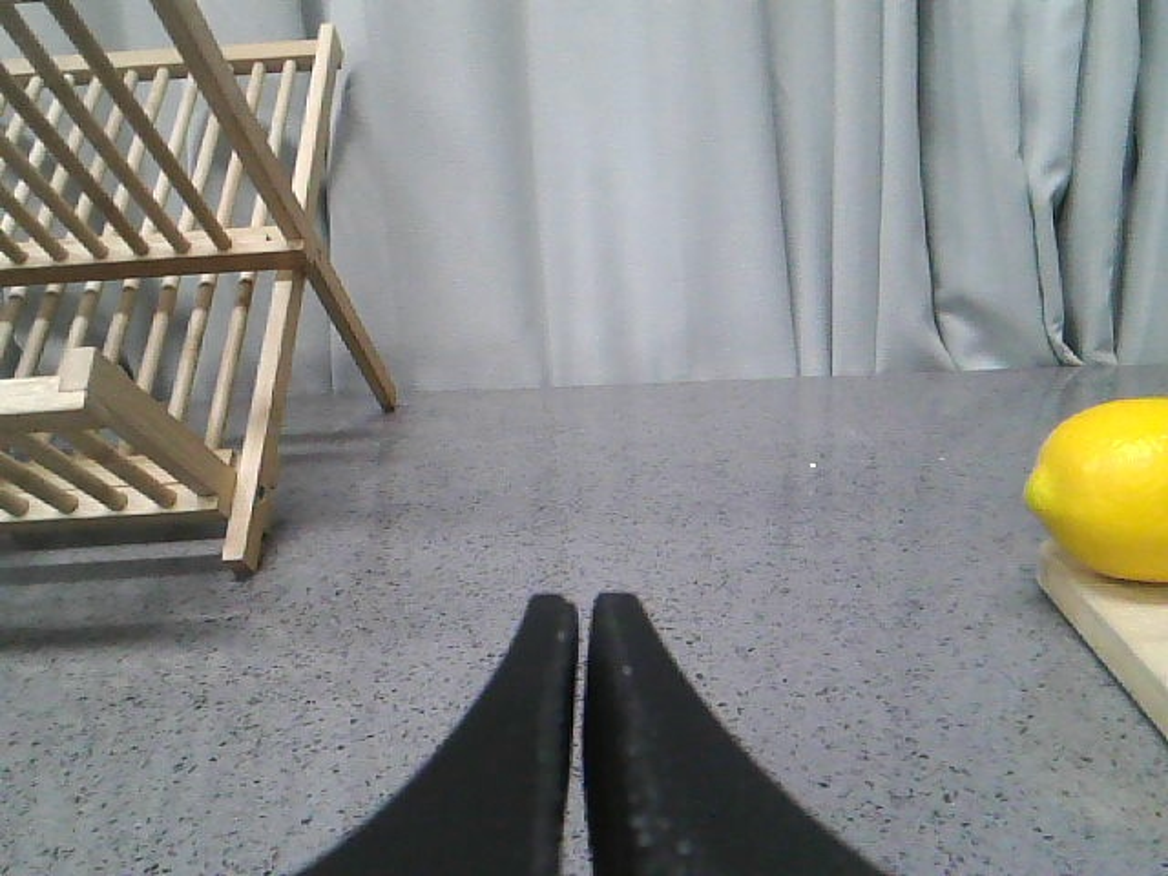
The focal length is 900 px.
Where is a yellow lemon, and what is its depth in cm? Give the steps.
Position in the image: (1097, 488)
Endpoints: (1095, 407), (1095, 570)
Size in pixels = 570 - 407 = 163 px
Physical size: about 5.7 cm
Depth = focal length * physical size / size in pixels = 900 * 5.7 / 163 = 31.5 cm
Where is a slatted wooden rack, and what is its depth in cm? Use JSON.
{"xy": [156, 214], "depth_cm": 46.5}
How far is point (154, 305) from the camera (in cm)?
51.0
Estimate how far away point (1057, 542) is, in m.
0.33
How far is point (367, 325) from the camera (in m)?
0.72
